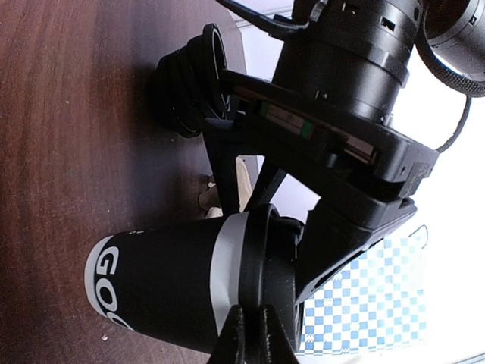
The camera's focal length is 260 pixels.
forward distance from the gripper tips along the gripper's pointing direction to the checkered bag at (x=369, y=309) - 5.0 in
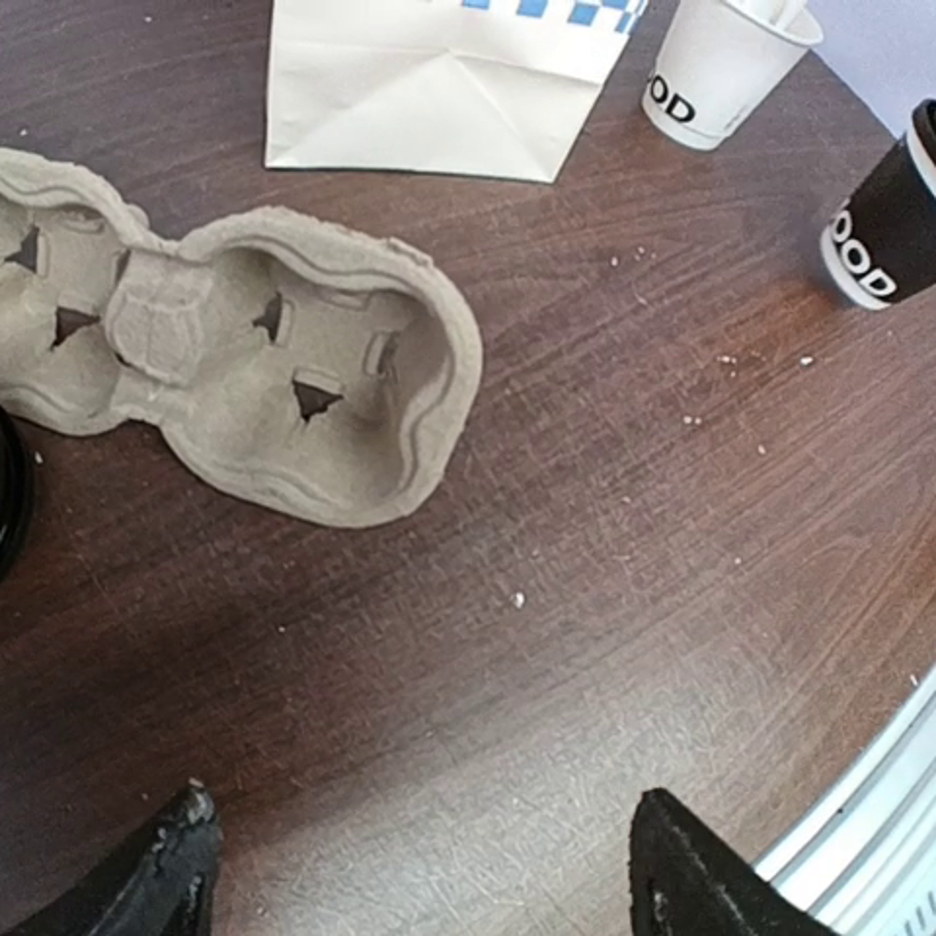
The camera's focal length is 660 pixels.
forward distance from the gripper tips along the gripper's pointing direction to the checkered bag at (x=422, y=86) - 9.5 in
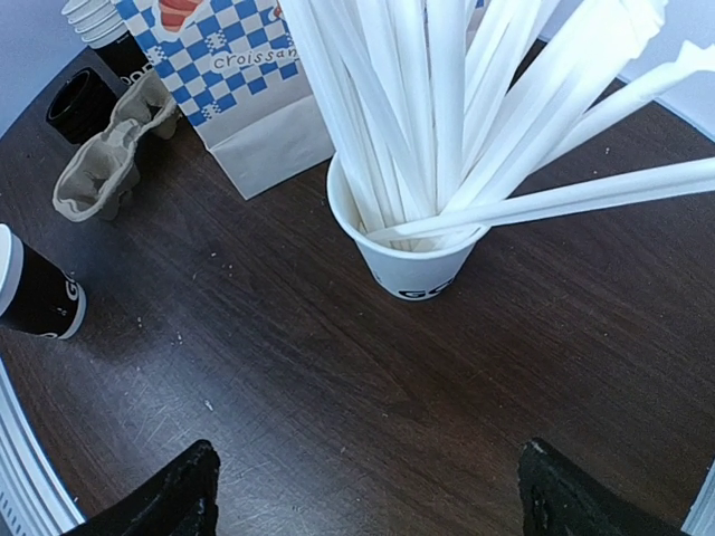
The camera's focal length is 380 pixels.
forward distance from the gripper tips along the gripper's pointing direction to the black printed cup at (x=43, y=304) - 5.8 in
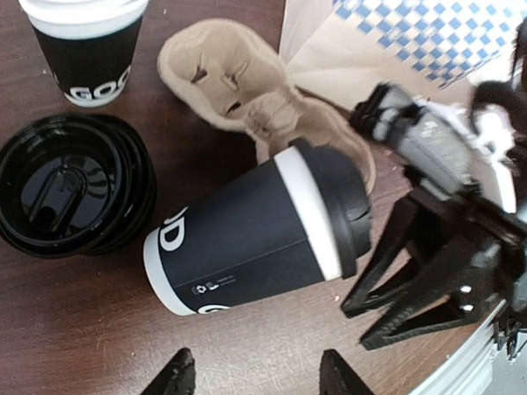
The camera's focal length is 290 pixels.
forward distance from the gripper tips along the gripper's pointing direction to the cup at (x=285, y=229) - 2.3 in
